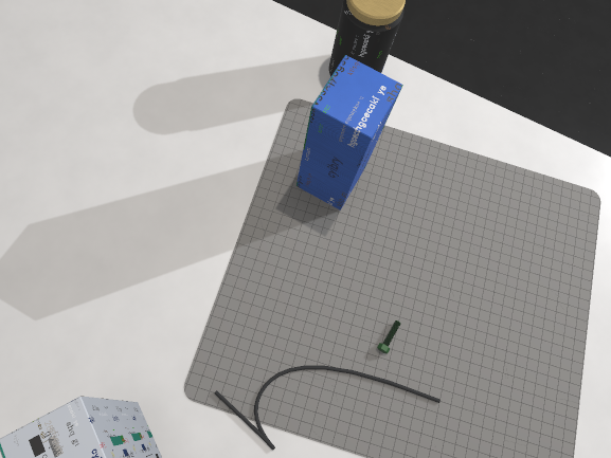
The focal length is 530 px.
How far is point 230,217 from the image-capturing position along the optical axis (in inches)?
26.64

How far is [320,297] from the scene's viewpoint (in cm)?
65.3

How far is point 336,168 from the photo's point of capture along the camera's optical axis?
600 mm

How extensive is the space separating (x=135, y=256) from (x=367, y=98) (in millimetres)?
339

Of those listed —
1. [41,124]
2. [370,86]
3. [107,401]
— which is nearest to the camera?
[107,401]

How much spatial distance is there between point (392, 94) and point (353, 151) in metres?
0.069

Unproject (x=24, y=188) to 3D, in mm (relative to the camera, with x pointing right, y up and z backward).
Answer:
(-352, 51, -663)

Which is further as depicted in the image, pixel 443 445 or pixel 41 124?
pixel 41 124

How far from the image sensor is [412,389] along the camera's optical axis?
62.3cm

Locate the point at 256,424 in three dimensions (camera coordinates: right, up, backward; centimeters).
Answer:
(-5.4, -21.9, -59.5)

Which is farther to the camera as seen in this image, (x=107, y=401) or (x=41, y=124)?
(x=41, y=124)

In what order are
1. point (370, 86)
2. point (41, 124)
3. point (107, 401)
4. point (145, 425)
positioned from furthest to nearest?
point (41, 124) → point (145, 425) → point (370, 86) → point (107, 401)

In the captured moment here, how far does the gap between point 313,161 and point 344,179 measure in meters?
0.041

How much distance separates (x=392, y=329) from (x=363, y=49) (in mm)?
347

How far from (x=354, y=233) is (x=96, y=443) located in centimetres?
39.7

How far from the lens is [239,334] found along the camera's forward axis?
2.063 ft

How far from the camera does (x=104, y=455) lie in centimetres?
38.4

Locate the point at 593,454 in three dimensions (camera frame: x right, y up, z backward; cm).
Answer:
(33.5, -26.2, -62.3)

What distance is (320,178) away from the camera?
0.642 m

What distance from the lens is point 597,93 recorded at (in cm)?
155.3

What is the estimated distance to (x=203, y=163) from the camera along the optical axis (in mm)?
698

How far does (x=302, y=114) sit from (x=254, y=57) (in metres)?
0.114
